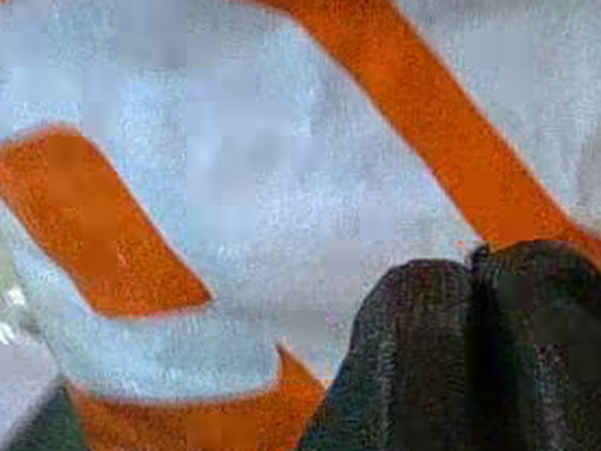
What is the distance between the surface at (517, 282) and the surface at (428, 18), measured point to point? Reply in plain English.
Answer: 9.6 centimeters or so.
Estimate the camera's range to the surface at (211, 226). Reply in plain English.
Answer: 21.5 centimeters or so.
Is the surface at (85, 202) in front of the surface at (517, 282), as seen from the camera?
Answer: No.
Find the depth of the surface at (415, 278). Reply in plain English.
Answer: Roughly 8.4 centimeters.
depth from camera for the surface at (428, 18)
Reply in plain English.
Answer: 16.7 centimeters.
